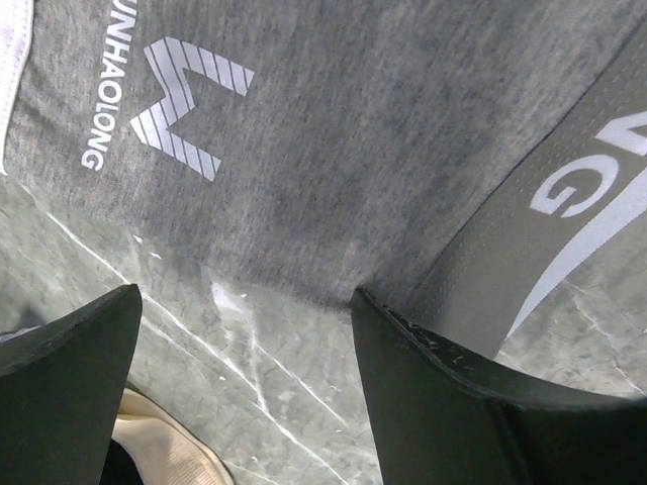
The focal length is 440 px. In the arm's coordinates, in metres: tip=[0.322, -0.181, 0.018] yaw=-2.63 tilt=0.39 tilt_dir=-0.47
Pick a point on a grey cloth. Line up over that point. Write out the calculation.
Grey cloth: pixel (408, 93)
Going straight down, the gripper lands at: (252, 280)
Offset right in the image ≈ 0.042 m
Offset up in the image ≈ 0.068 m
Image right, in the arm's axes = (cos(yaw), sin(yaw)) = (cos(-2.63), sin(-2.63)) = (-0.872, -0.490)
Image up, in the arm's axes = (-sin(yaw), cos(yaw)) = (0.490, -0.872)
Move = offset right × image right + offset up × image up = 0.042 × (-0.872, -0.490) + 0.068 × (0.490, -0.872) = (-0.003, -0.080) m
Goal = tip + move = (0.322, -0.181) + (-0.003, -0.080) = (0.319, -0.261) m
Length of the move = √((-0.003)² + (-0.080)²) = 0.080 m
Lined up before moving (within 0.02 m)? 0.080 ≥ 0.02, so no
